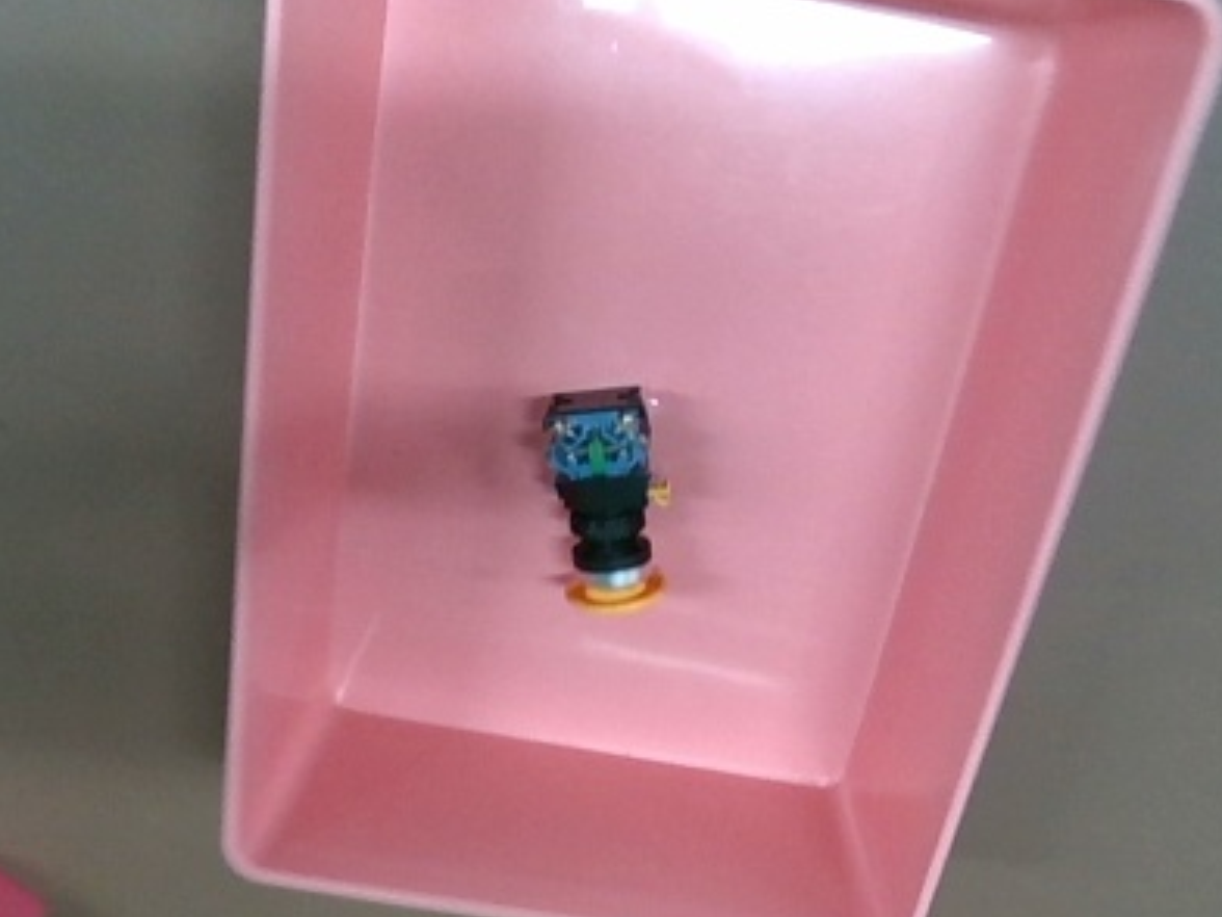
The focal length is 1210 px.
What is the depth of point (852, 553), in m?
0.47
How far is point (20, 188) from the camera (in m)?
0.42
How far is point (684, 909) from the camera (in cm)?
43.3
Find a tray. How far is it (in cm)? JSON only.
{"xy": [307, 416], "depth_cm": 40.0}
